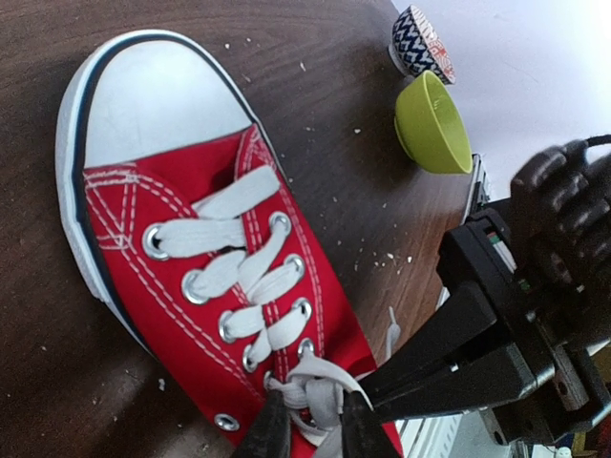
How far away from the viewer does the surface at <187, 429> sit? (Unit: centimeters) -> 11.0
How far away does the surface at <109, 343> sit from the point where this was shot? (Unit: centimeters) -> 9.8
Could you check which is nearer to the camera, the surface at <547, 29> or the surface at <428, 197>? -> surface at <428, 197>
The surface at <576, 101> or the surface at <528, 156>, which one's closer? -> surface at <576, 101>
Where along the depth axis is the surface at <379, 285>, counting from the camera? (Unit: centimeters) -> 23.0
